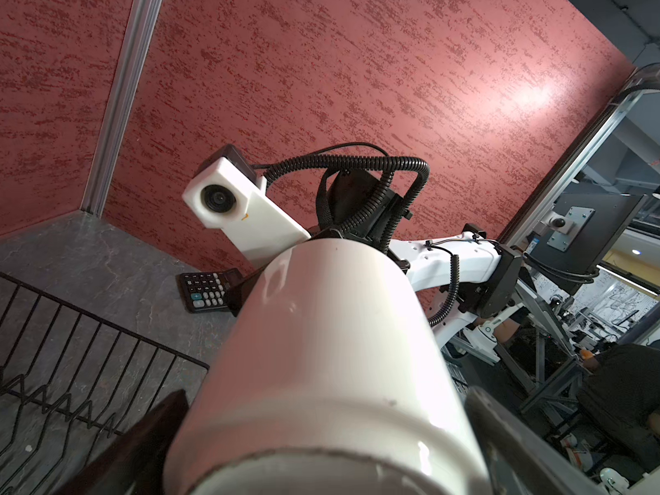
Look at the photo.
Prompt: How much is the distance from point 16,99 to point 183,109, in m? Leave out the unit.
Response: 0.285

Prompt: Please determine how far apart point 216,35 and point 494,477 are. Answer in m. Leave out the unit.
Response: 0.785

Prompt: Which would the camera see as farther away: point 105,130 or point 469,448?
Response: point 105,130

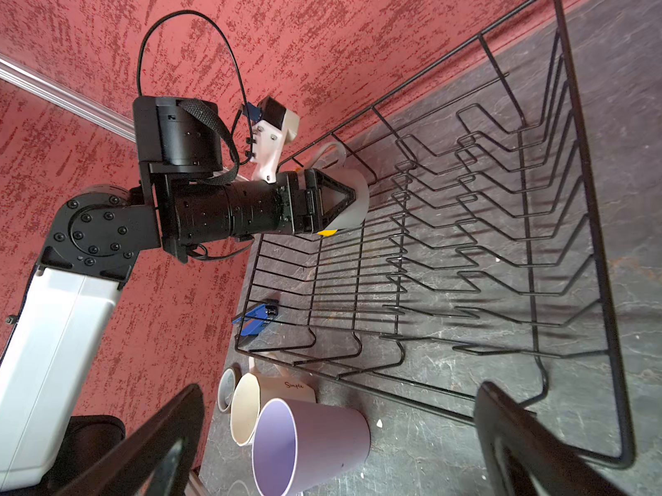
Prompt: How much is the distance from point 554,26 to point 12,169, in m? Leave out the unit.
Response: 0.956

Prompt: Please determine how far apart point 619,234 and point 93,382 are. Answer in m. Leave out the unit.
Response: 0.894

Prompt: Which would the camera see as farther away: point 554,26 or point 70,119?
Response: point 70,119

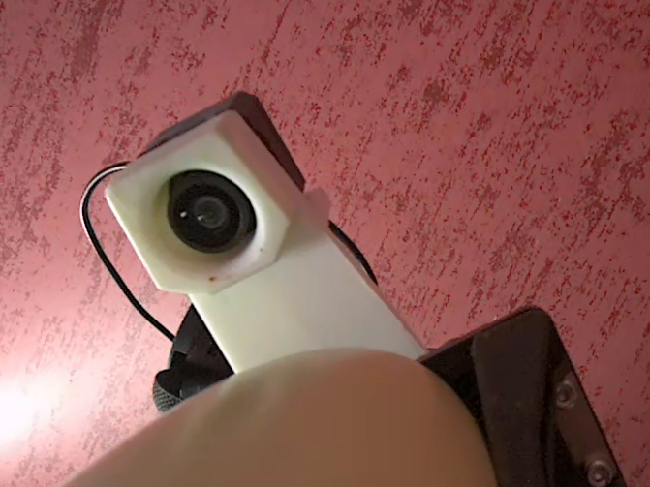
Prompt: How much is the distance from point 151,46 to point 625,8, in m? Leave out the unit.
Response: 0.453

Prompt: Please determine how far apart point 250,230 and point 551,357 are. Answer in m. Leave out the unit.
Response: 0.084

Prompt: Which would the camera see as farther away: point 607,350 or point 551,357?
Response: point 607,350

